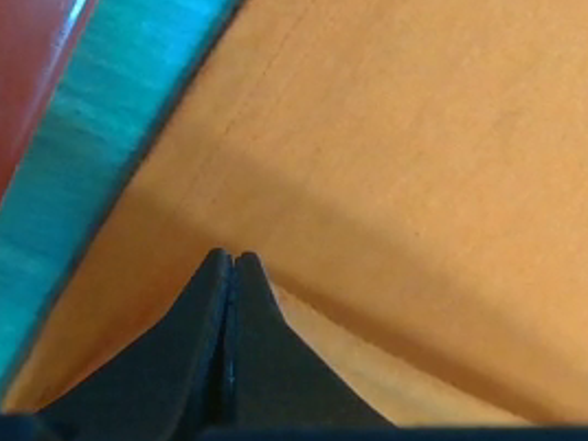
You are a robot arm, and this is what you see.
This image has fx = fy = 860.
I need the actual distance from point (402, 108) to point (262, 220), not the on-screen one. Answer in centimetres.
4
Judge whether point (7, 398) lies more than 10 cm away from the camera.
Yes.
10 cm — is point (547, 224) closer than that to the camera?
No.
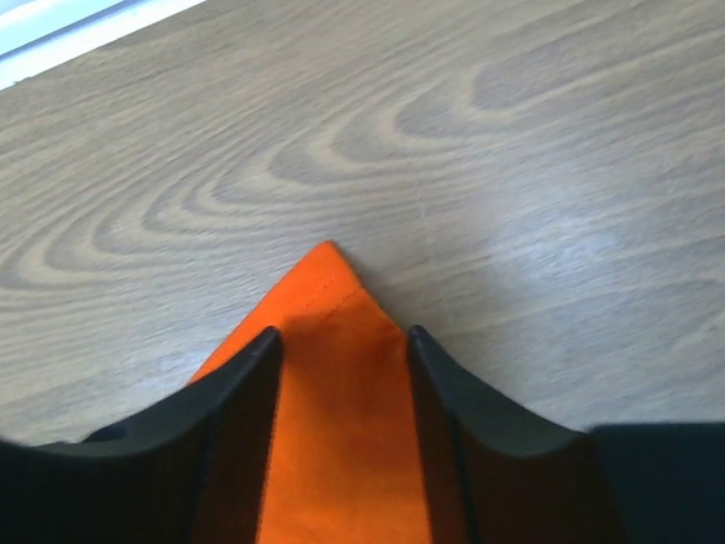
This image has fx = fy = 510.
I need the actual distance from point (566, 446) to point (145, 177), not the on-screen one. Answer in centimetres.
16
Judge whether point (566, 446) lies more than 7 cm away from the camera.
No.
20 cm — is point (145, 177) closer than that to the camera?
Yes.
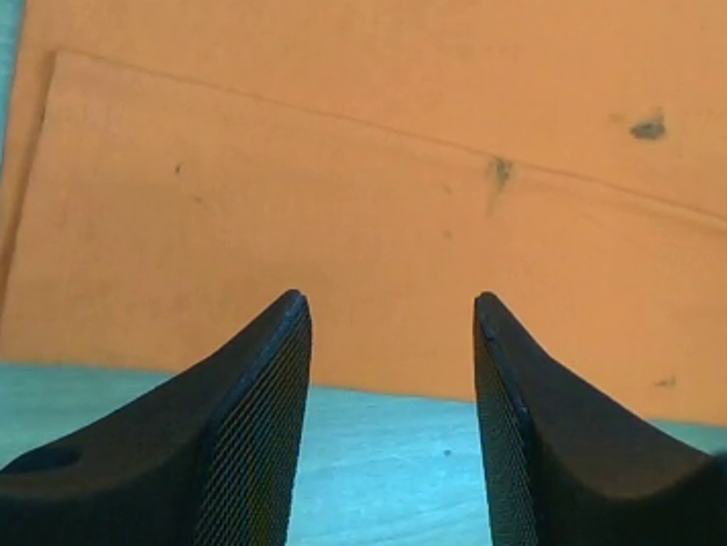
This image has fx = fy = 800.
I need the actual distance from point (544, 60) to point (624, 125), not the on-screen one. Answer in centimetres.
5
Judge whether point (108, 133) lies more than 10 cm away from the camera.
Yes.
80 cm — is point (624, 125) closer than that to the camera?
Yes.
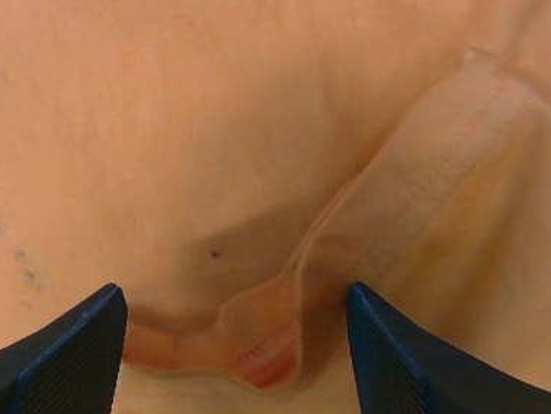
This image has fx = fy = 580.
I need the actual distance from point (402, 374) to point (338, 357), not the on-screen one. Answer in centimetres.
7
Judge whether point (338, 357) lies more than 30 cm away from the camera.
No.
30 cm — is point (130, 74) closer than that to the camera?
Yes.
